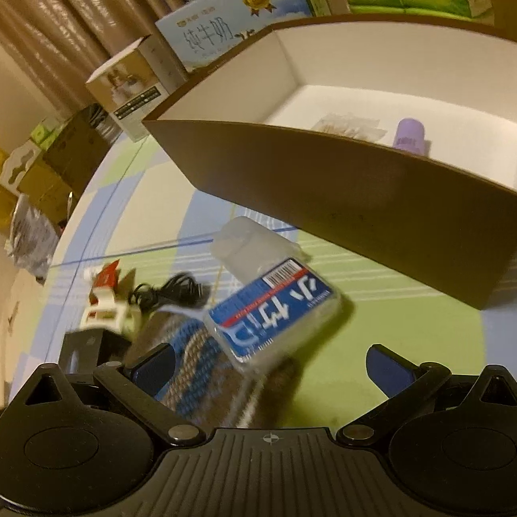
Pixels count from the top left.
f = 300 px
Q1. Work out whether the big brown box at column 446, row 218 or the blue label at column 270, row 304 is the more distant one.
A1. blue label

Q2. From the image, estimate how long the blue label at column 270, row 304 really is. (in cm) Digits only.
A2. 7.6

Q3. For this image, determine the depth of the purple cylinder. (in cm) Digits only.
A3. 23.3

